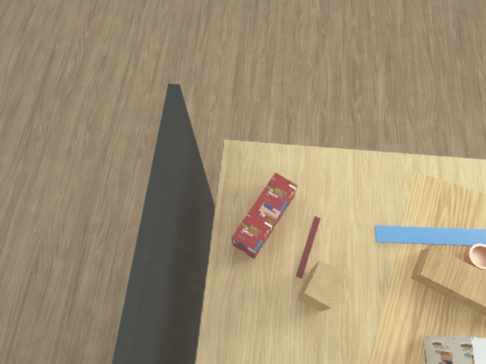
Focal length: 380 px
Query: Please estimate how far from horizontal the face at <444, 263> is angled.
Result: Around 0 deg.
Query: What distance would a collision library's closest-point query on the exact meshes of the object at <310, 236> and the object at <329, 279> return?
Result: Around 0.7 cm.
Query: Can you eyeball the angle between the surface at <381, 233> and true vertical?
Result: Around 90 deg.
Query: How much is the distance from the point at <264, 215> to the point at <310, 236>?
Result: Around 10.8 cm.
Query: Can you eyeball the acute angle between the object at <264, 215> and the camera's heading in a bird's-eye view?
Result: Around 36 deg.
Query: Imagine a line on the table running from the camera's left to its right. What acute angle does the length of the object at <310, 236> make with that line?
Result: Around 70 deg.
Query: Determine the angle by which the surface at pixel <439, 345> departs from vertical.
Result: Around 0 deg.
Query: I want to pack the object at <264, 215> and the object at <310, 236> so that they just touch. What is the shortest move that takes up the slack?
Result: Around 5.3 cm.
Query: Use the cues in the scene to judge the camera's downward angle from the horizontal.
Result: Around 69 deg.
